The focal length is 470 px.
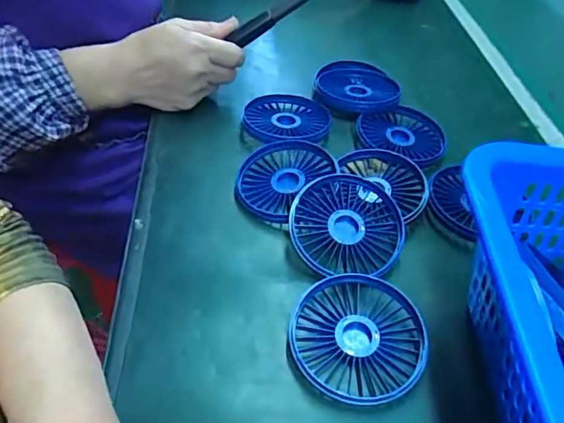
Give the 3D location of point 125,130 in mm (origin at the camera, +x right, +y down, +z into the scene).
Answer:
(-197, -102, 596)

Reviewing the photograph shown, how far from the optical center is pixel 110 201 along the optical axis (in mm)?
586

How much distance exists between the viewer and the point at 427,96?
0.667 m

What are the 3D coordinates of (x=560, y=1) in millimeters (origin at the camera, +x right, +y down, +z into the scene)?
(602, -454, 1021)

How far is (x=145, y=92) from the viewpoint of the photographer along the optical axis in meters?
0.460

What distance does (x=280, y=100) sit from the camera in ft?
1.649

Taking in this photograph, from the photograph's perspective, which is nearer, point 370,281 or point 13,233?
point 13,233

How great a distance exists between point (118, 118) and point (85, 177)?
3.41 inches

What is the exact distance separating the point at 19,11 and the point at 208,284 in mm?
309

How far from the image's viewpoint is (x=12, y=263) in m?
0.273

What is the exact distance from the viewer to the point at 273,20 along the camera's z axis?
1.556 feet

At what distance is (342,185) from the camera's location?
1.283 feet

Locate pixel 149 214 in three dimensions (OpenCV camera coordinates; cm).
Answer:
(-10.9, 0.3, 38.7)

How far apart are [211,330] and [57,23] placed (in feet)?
1.108

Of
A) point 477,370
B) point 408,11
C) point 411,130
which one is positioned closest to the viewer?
point 477,370

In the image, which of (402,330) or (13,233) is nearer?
(13,233)

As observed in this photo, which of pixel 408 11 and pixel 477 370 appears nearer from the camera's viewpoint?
pixel 477 370

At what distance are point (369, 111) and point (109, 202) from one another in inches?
13.04

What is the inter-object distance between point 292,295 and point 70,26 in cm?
34.0

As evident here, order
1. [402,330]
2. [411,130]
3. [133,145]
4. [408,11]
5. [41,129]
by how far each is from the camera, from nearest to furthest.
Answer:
[402,330], [41,129], [411,130], [133,145], [408,11]

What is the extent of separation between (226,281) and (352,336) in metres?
0.098

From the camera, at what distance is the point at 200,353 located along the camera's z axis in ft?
1.010

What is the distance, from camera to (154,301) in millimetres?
331
